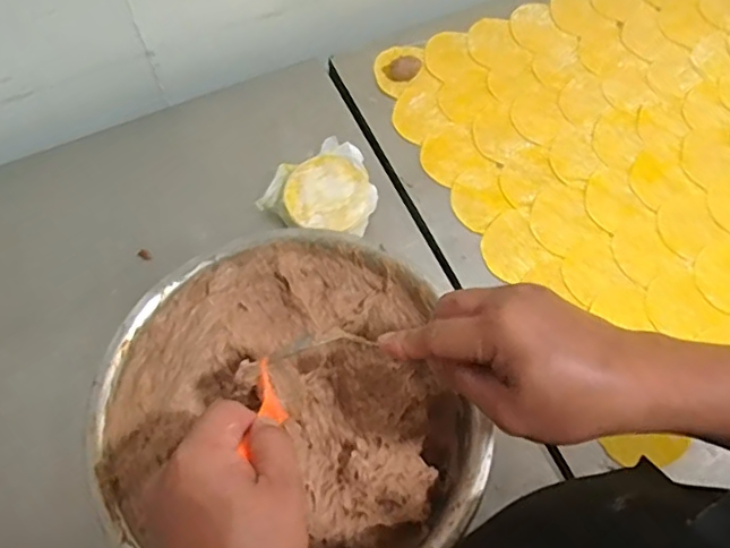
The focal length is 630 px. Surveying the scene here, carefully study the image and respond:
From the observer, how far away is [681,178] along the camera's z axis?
682 millimetres

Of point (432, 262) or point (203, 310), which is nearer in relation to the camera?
point (203, 310)

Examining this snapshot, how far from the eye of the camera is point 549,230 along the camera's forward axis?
65.3cm

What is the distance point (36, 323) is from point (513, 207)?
49.7 cm

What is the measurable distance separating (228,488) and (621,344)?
8.59 inches

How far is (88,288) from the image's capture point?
63.3 cm

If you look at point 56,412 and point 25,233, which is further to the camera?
point 25,233

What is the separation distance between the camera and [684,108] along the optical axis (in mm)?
722

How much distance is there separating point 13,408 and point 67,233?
182 millimetres

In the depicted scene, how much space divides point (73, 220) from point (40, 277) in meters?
0.069

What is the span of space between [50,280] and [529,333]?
50.7 cm

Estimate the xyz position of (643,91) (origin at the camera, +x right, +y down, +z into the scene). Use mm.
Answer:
(320, -210, 734)

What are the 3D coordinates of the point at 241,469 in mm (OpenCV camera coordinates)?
(-61, 97, 313)

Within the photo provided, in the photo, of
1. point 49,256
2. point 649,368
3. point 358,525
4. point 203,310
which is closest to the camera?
point 649,368

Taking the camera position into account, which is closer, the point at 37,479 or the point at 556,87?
the point at 37,479

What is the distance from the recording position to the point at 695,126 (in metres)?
0.713

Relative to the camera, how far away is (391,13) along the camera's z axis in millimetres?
785

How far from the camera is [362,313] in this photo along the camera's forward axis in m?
0.514

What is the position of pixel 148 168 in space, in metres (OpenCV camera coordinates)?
(-0.238, -0.116, 0.691)

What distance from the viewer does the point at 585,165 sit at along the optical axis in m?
0.688

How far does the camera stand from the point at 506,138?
0.704 metres

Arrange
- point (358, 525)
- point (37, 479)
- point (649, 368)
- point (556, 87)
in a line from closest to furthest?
point (649, 368) < point (358, 525) < point (37, 479) < point (556, 87)

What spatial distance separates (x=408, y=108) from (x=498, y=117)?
0.337ft
